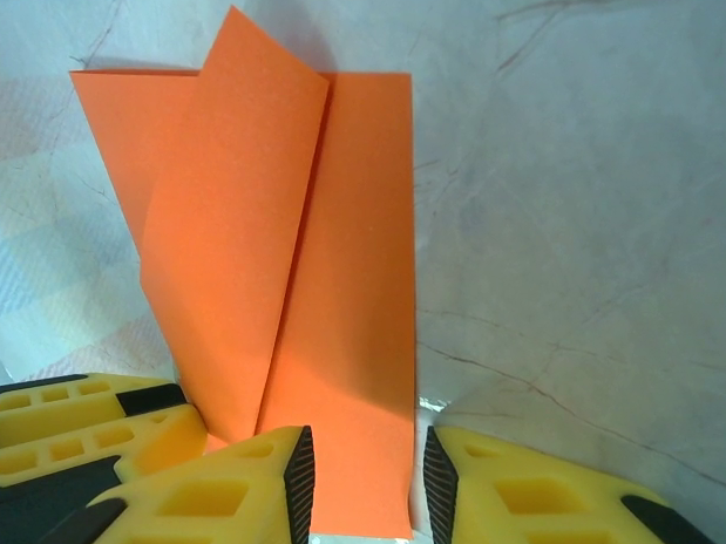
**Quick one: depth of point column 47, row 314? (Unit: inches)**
roughly 10.4 in

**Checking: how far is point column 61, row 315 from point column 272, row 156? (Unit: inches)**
roughly 8.7 in

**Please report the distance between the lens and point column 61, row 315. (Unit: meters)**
roughly 0.243 m

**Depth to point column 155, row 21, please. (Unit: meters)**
roughly 0.087 m

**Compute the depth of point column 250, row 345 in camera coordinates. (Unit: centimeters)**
roughly 11.4 cm

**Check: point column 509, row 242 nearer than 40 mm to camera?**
no

